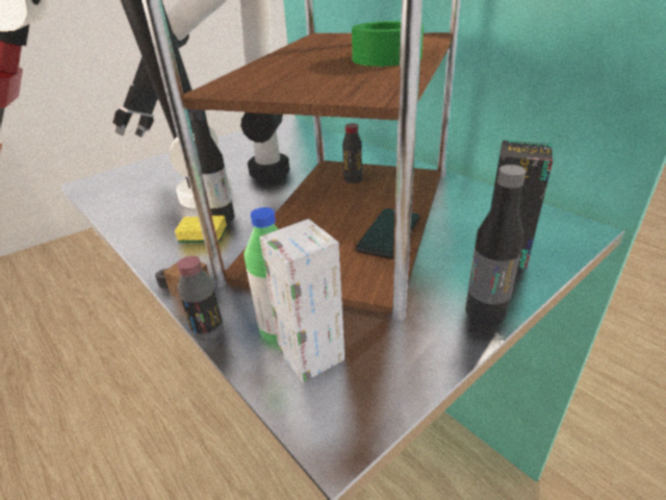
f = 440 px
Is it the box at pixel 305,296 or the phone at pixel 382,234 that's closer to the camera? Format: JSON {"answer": "box"}
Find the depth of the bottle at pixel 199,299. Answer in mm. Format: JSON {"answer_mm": 606}
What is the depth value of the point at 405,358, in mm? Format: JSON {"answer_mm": 601}
